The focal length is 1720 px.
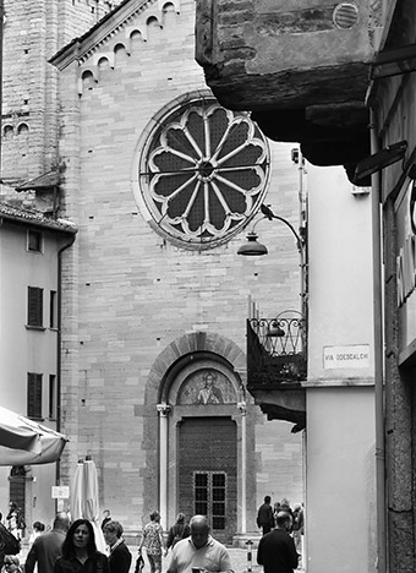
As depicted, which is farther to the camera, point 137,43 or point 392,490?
point 137,43

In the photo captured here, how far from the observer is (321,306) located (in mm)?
23095

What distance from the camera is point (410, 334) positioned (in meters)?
9.20

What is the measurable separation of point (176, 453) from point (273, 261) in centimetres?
621

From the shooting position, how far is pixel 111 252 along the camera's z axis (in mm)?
49157

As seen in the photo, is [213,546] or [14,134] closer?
[213,546]

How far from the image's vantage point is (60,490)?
4374 centimetres

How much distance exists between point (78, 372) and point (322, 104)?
3838 centimetres

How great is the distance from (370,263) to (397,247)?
1251 cm

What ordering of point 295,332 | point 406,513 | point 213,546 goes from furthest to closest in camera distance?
point 295,332 > point 213,546 > point 406,513

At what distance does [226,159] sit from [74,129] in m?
4.80

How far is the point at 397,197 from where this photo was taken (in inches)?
392

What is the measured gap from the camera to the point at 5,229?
47.3 meters

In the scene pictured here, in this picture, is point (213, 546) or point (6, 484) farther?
point (6, 484)

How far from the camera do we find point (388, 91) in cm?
1031

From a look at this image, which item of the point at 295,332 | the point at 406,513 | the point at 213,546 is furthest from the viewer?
the point at 295,332

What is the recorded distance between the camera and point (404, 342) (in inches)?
381

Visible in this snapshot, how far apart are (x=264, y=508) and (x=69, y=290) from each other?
14.6m

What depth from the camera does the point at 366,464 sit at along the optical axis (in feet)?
73.8

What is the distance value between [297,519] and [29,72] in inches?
793

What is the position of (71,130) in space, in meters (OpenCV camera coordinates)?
(-3.99, -4.56, 49.96)

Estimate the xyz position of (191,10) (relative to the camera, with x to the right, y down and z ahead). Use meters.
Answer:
(-0.47, -7.89, 48.79)

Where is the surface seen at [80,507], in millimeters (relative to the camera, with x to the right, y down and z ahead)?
(-2351, 4052, 31662)
